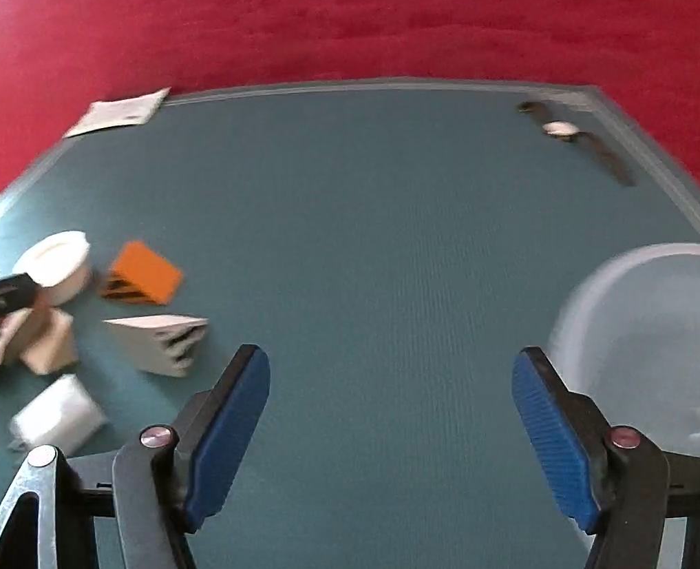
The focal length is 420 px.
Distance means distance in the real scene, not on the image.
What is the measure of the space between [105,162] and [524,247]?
0.44 metres

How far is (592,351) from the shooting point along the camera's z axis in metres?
0.18

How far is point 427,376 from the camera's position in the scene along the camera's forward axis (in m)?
0.20

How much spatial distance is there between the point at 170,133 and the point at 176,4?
0.23 m

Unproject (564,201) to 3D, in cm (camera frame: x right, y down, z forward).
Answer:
(16.8, -6.2, 29.8)

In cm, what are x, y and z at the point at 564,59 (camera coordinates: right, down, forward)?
(29.6, -30.8, 47.5)

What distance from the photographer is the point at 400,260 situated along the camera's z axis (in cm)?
26.5

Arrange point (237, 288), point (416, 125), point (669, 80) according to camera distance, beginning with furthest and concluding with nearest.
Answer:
point (669, 80) → point (416, 125) → point (237, 288)

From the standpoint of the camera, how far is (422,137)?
38.9 cm

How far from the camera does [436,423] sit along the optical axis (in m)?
0.18

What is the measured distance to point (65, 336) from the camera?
21.1 cm

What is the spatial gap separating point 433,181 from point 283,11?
1.175 ft

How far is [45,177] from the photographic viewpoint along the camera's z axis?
41.1 centimetres

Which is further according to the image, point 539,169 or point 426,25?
point 426,25

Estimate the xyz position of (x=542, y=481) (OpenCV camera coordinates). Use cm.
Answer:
(7.9, 8.6, 15.4)

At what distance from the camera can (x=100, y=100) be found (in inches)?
22.51

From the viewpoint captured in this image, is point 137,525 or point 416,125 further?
point 416,125

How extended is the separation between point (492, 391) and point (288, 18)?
52.8cm

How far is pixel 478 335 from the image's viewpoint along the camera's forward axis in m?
0.22

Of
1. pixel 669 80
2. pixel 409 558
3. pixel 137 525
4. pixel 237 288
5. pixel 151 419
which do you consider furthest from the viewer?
pixel 669 80

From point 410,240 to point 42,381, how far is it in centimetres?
25.9

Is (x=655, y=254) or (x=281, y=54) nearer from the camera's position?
(x=655, y=254)

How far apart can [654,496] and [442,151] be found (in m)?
0.35
